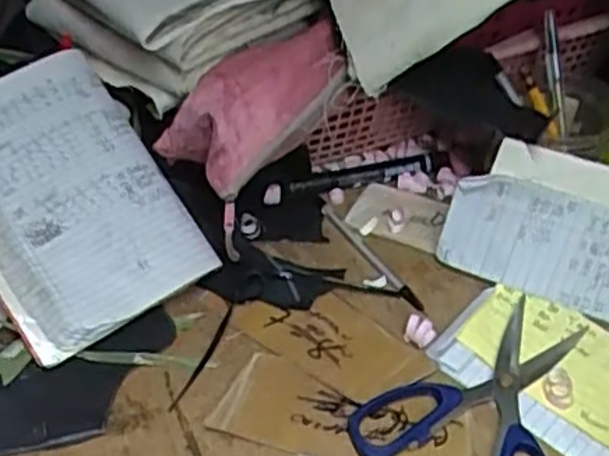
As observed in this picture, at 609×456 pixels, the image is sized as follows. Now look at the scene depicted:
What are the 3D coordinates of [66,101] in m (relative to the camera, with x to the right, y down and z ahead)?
(-0.175, -0.093, 0.572)

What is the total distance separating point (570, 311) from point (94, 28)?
40.7 centimetres

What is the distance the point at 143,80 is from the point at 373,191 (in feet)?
0.670

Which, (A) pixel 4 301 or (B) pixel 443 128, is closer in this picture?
(A) pixel 4 301

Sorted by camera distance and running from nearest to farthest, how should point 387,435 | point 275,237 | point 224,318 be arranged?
point 387,435, point 224,318, point 275,237

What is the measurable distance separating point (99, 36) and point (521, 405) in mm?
401

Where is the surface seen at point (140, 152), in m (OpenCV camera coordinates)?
(-0.122, -0.056, 0.581)

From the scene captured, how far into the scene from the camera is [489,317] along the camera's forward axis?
0.563m

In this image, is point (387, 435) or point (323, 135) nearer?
point (387, 435)

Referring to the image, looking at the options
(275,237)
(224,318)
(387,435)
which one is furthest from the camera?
(275,237)

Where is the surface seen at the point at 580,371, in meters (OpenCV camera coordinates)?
(0.182, 0.096, 0.536)

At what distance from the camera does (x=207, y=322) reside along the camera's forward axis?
0.560m

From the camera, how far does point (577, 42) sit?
67.1cm

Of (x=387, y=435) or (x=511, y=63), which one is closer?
(x=387, y=435)

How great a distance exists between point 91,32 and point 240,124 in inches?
6.38

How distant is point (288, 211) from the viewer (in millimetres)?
637

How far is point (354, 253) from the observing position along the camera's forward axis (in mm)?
602

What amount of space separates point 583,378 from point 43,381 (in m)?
0.359

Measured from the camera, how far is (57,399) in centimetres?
51.1

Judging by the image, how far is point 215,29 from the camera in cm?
55.3

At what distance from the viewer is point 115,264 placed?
1.801 feet

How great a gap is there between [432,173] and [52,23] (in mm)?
337

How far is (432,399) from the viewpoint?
0.514 metres
